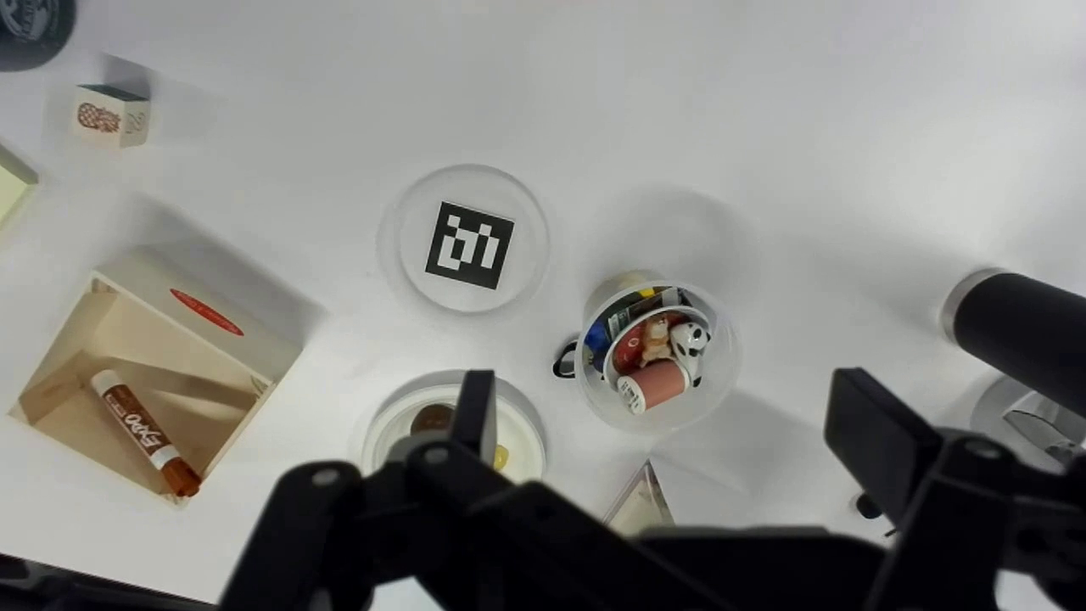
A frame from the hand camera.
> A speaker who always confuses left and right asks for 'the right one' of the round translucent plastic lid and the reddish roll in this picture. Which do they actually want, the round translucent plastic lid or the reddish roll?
the round translucent plastic lid
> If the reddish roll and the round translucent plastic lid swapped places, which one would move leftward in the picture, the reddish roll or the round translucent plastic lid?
the reddish roll
